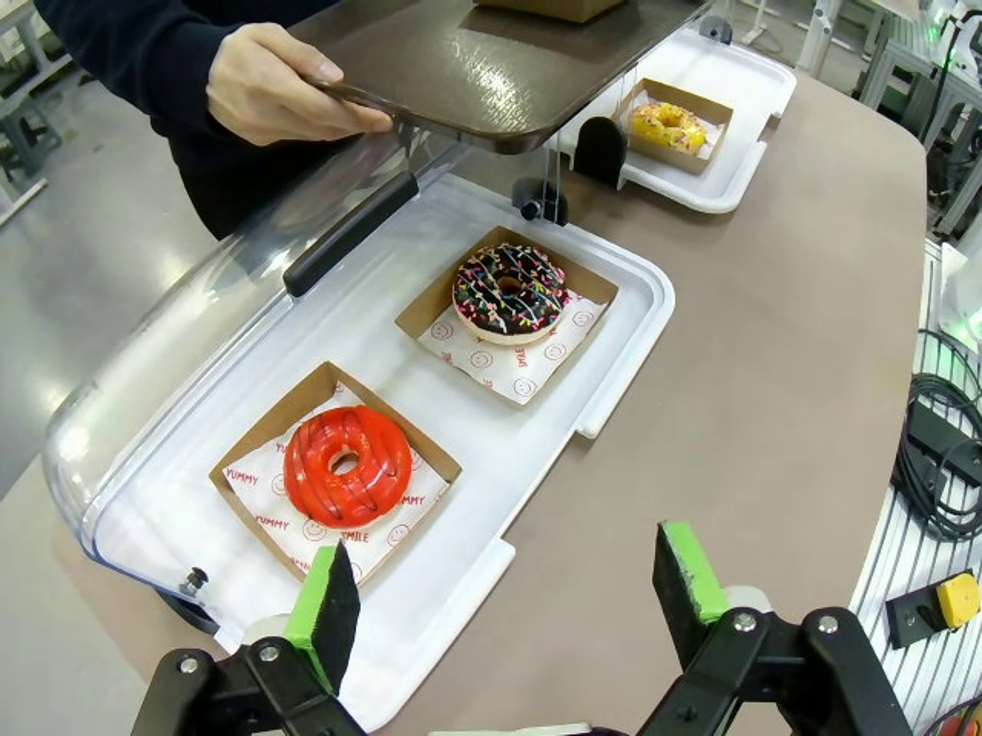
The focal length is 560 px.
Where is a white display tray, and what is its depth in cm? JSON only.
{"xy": [734, 77], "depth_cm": 70.7}
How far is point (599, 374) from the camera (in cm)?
44.5
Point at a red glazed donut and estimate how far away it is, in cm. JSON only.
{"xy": [349, 499], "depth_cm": 35.8}
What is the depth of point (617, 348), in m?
0.456
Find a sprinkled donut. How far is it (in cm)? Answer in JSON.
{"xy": [510, 292], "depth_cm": 45.0}
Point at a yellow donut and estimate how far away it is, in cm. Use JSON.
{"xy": [663, 123], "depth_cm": 59.5}
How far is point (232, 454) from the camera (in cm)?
38.9
